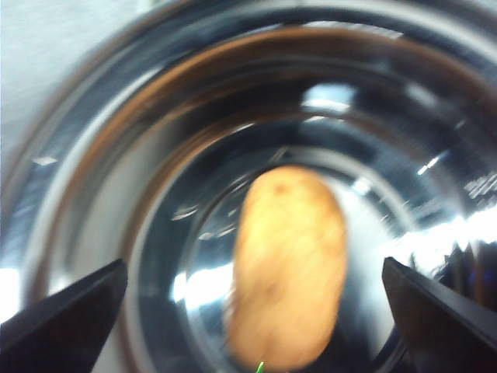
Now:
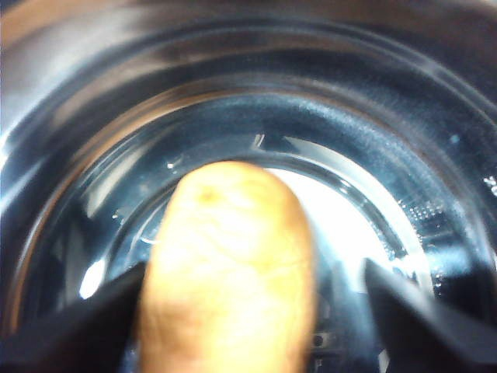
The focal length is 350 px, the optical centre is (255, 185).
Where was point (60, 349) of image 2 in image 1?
on the gripper
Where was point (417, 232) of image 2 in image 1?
[414, 223]
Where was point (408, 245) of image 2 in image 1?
[408, 232]
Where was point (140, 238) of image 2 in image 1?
[215, 223]
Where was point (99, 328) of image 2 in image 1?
on the gripper
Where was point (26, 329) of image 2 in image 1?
on the gripper
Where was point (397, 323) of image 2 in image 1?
on the gripper
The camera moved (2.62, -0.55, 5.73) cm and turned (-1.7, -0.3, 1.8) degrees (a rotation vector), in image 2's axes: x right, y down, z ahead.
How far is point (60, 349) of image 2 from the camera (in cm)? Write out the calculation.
Match in image 1: it moves with the camera, so can't triangulate
Depth ≈ 7.4 cm
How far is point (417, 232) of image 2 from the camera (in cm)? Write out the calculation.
Match in image 1: (414, 223)
Lens distortion: small
With the camera's turn undone = (414, 223) rotated by (1.7, 0.3, -1.8) degrees = (417, 208)
Disparity in y = 208 − 232 = -24 px
Pixels from centre = 208 − 185 = 23 px
Depth = (focal length × move down − pixels from centre × move ahead) ÷ disparity = (350 × (-0.55) − 23 × 5.73) ÷ (-24) = (-192.5 − 131.79) ÷ (-24) = -324.29 ÷ (-24) = 13.5 cm
